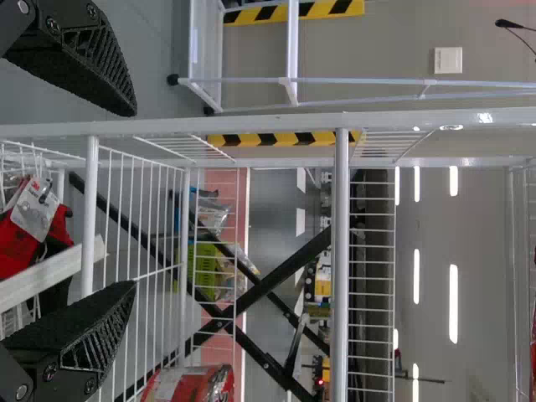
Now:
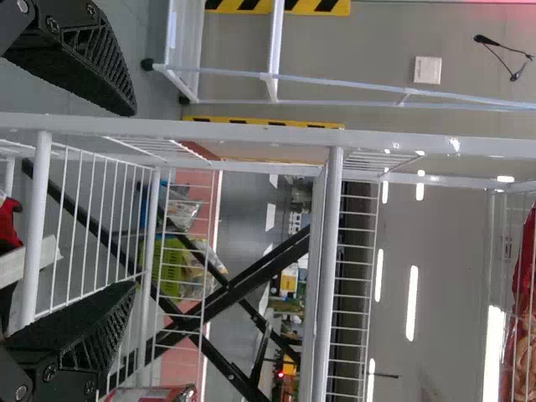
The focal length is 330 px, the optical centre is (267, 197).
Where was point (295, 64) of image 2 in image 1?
[314, 68]
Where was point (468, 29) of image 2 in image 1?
[488, 15]
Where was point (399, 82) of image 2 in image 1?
[419, 74]
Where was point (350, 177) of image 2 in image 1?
[364, 165]
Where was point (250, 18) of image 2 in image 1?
[267, 27]
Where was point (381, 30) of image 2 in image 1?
[397, 26]
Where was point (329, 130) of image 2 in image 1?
[335, 114]
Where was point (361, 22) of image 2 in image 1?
[376, 19]
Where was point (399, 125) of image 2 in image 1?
hidden
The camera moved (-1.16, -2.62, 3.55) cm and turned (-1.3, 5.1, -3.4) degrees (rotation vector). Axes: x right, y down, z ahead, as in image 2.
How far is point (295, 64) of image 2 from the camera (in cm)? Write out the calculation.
Match in image 1: (314, 68)
Lens distortion: small
Corrected for the turn = (314, 68) rotated by (1.3, -5.1, 3.4) degrees = (292, 63)
Parallax in x = 292 - 295 = -3 px, too small to triangulate
Estimated depth: about 158.2 cm
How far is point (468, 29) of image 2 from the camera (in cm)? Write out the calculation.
Match in image 1: (488, 15)
Lens distortion: small
Corrected for the turn = (488, 15) rotated by (1.3, -5.1, 3.4) degrees = (460, 27)
Parallax in x = 460 - 468 = -8 px, too small to triangulate
Estimated depth: about 152.9 cm
